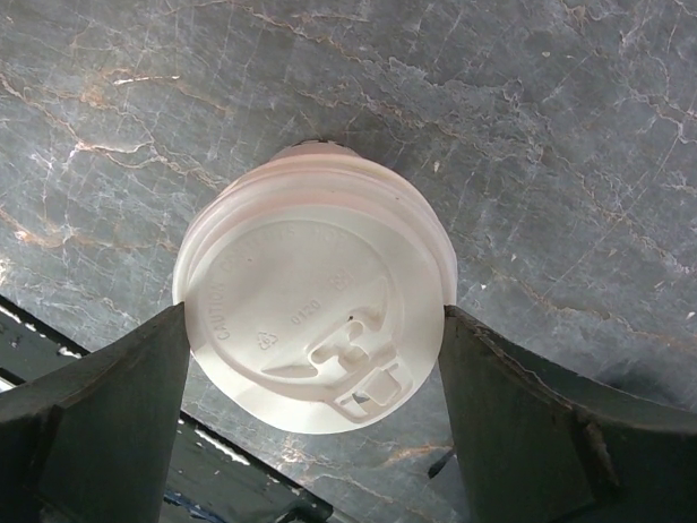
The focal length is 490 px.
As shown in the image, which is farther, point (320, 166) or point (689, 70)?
point (689, 70)

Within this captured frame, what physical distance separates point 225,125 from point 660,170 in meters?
0.236

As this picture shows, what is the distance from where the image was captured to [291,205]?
13.5 centimetres

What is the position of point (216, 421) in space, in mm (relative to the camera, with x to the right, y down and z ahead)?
(-89, 108, 324)

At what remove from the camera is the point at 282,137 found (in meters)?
0.255

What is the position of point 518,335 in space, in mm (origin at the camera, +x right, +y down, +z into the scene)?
(106, 46, 312)

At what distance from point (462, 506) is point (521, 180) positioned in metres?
0.240

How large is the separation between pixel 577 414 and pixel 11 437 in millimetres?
77

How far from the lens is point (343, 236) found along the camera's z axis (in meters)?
0.139

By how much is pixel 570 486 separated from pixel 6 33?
288mm

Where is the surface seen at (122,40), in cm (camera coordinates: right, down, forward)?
(-11.0, -10.8, 23.0)

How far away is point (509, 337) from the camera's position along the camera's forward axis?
312mm

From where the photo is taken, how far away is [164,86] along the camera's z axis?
24.0 cm

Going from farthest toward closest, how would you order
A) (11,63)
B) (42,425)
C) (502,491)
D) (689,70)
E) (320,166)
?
1. (689,70)
2. (11,63)
3. (320,166)
4. (502,491)
5. (42,425)

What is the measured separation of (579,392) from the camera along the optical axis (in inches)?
3.33

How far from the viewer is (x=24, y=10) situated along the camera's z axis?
0.222 metres

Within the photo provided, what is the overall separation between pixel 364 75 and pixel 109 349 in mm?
190

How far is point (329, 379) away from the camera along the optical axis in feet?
0.504

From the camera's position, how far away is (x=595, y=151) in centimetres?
26.9

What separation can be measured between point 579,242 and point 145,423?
0.261m

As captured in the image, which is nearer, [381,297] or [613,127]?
[381,297]

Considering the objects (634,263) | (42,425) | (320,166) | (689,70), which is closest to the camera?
(42,425)

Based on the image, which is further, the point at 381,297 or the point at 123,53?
the point at 123,53
